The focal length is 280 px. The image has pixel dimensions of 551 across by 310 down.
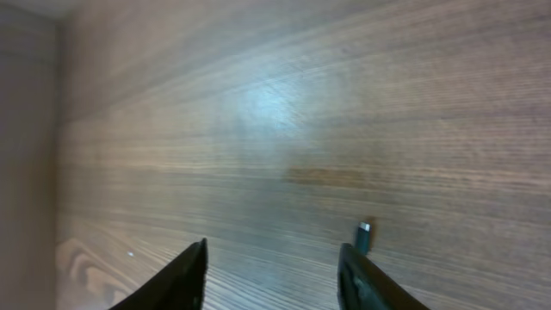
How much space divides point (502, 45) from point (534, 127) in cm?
6.0

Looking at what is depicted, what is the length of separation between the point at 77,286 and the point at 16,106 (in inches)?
17.45

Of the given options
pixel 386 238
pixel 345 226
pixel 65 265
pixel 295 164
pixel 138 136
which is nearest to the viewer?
pixel 386 238

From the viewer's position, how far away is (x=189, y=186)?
1.273 feet

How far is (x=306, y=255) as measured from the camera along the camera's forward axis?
27.8 centimetres

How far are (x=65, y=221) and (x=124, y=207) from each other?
0.295 m

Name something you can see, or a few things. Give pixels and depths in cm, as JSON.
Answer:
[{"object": "plug", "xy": [363, 237], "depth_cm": 24.4}]

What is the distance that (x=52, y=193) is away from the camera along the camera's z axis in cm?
70.5

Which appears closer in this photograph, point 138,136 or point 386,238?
point 386,238

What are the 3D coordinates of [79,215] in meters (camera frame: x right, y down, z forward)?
(-0.429, 0.137, 0.615)

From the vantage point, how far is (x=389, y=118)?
0.766 ft

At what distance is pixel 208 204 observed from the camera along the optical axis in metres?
0.364

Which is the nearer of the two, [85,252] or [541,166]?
[541,166]

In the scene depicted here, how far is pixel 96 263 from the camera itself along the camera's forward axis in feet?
1.833

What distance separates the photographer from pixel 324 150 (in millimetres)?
268

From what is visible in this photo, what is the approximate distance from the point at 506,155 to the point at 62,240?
0.855 m

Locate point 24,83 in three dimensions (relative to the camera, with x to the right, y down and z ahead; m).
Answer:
(-0.595, -0.168, 0.662)

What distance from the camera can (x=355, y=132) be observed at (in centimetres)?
25.1
